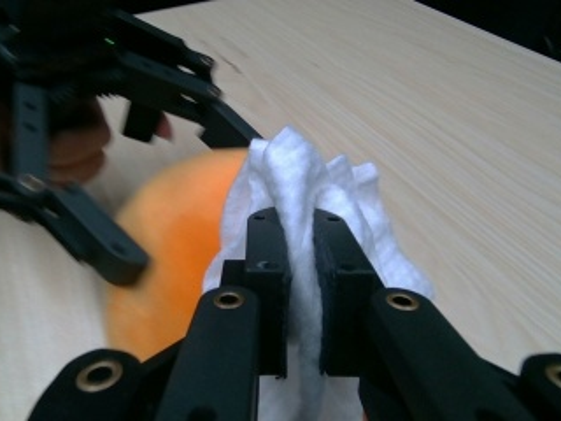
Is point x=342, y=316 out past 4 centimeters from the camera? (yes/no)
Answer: Yes
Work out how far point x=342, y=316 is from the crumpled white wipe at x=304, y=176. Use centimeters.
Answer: ~4.6 centimeters
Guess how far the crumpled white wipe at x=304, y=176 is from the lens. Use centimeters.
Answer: I'd estimate 11.0 centimeters.
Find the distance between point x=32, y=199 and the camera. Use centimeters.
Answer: Its depth is about 12.3 centimeters.
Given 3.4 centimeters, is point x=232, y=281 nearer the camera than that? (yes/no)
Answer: No
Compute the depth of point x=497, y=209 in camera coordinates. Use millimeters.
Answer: Its depth is about 282 millimeters.
